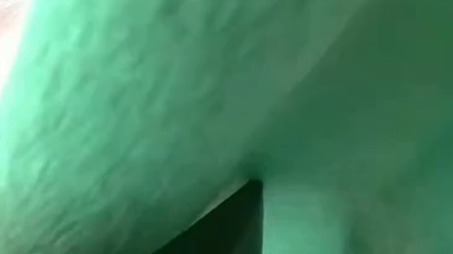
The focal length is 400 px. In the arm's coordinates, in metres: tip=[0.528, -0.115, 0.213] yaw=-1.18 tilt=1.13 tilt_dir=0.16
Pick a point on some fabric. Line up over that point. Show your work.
Fabric: pixel (396, 57)
Spot straight below the gripper: (318, 194)
Offset right in the image ≈ -0.005 m, after correcting for the viewing angle (in raw pixels, the point is right of the landing spot)
Offset up in the image ≈ 0.009 m
Image right, in the arm's axes = (cos(yaw), sin(yaw)) = (cos(-1.18), sin(-1.18)) = (0.381, -0.925)
Image up, in the arm's axes = (-sin(yaw), cos(yaw)) = (0.925, 0.381)
Move = offset right × image right + offset up × image up = -0.005 × (0.381, -0.925) + 0.009 × (0.925, 0.381) = (0.006, 0.008) m
New position = tip + move = (0.528, -0.115) + (0.006, 0.008) = (0.534, -0.107) m
Distance to move = √(0.006² + 0.008²) = 0.010 m
Lined up already (within 0.02 m)? 0.010 < 0.02, so yes
